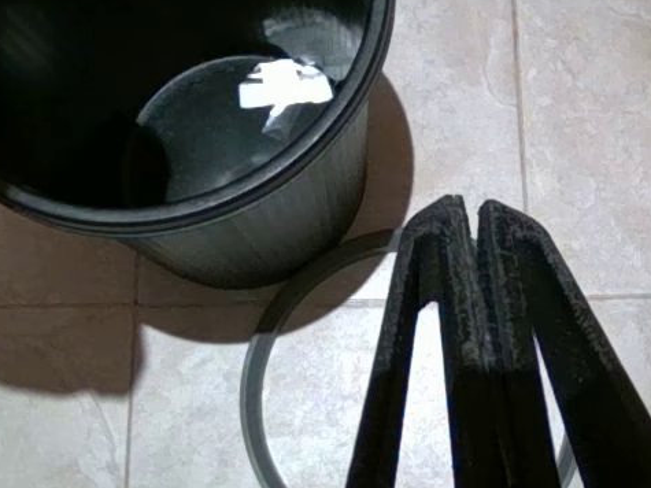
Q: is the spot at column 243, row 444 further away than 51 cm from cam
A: yes
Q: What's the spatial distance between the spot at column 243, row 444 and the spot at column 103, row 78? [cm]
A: 29.0 cm
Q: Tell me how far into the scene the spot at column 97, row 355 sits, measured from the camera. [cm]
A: 69.0 cm
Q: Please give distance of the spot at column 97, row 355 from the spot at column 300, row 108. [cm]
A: 25.1 cm
